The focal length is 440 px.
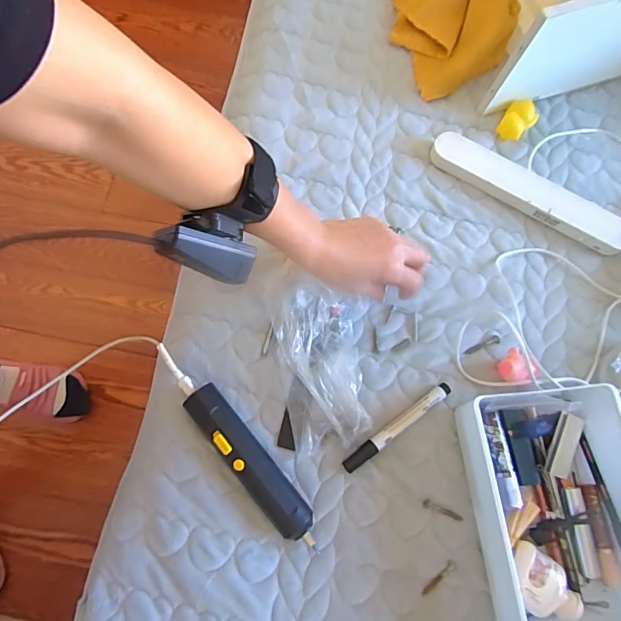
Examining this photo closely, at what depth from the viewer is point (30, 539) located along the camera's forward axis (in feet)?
2.630

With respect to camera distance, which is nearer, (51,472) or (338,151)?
(338,151)

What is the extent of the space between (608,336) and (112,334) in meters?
0.838

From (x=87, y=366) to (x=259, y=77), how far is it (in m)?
0.661

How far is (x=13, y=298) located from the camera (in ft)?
2.984

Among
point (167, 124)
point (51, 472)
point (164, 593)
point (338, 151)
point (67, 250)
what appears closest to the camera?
point (167, 124)

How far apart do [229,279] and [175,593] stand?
11.43 inches

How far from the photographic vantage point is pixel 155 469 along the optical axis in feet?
1.362

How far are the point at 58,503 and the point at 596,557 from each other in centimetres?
87.0

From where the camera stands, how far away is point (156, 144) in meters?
0.239

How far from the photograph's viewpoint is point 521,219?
0.542 meters

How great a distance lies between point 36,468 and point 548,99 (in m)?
1.058

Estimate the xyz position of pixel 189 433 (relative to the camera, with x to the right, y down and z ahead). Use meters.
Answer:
(-0.119, 0.120, 0.424)

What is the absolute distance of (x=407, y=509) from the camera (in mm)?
430

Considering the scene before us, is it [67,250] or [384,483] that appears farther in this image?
[67,250]

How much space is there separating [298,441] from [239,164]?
0.273m

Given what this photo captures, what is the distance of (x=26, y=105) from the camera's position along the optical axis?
0.192 m

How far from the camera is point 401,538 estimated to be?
0.420 m

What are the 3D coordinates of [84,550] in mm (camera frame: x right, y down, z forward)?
(-426, 452, 808)

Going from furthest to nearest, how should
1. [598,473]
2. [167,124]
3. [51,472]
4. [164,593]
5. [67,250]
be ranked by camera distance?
[67,250] > [51,472] > [598,473] > [164,593] > [167,124]

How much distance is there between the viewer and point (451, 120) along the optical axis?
1.890ft

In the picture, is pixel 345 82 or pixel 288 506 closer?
pixel 288 506

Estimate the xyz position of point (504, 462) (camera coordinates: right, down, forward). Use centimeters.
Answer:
(18.3, 14.5, 41.8)
